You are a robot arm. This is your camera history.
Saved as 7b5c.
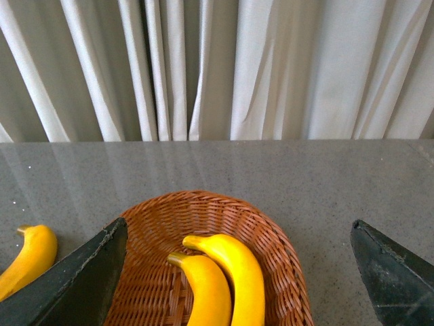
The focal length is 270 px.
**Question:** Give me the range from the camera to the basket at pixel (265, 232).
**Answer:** The camera depth at the basket at pixel (265, 232) is 32.8 centimetres.

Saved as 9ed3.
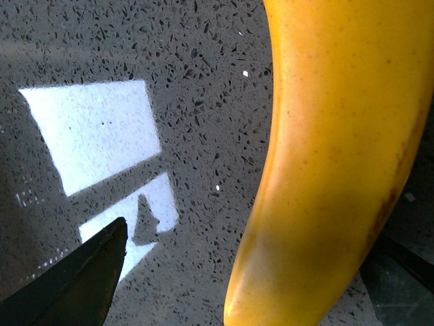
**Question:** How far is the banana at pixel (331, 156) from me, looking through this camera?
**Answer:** The z-distance from the camera to the banana at pixel (331, 156) is 6.7 centimetres.

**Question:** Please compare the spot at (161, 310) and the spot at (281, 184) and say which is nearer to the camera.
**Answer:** The spot at (161, 310) and the spot at (281, 184) differ in depth, and the closer of them is the spot at (281, 184).

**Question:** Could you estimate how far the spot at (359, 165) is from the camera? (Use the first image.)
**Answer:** The camera depth at the spot at (359, 165) is 55.5 centimetres.

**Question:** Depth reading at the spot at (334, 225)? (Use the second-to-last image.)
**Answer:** The depth of the spot at (334, 225) is 41.6 centimetres.

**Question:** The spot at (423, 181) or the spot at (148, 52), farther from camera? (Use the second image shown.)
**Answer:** Of the spot at (423, 181) and the spot at (148, 52), the one with the larger depth is the spot at (148, 52).

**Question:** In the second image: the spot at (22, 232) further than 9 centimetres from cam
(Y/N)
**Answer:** Y

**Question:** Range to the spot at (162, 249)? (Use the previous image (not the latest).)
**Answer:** The spot at (162, 249) lies at roughly 35.9 centimetres from the camera.

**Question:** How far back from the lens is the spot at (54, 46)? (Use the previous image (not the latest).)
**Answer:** The picture puts the spot at (54, 46) at a depth of 55.8 centimetres.

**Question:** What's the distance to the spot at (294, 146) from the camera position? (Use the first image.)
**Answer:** The spot at (294, 146) appears at a camera distance of 62.6 centimetres.

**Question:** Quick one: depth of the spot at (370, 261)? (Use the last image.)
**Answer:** From the lens, the spot at (370, 261) is about 8.9 centimetres away.

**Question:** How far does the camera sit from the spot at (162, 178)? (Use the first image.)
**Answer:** The camera's distance to the spot at (162, 178) comes out to 52.6 centimetres.

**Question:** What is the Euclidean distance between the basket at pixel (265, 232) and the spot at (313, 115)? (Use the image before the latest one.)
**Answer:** Taking depth into account, the basket at pixel (265, 232) and the spot at (313, 115) are 38.1 centimetres apart.

